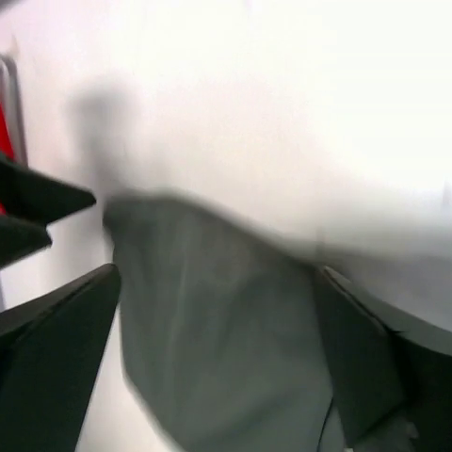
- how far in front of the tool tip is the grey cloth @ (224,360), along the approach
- 2.7 centimeters.
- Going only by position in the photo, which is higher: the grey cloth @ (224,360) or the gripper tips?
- The gripper tips.
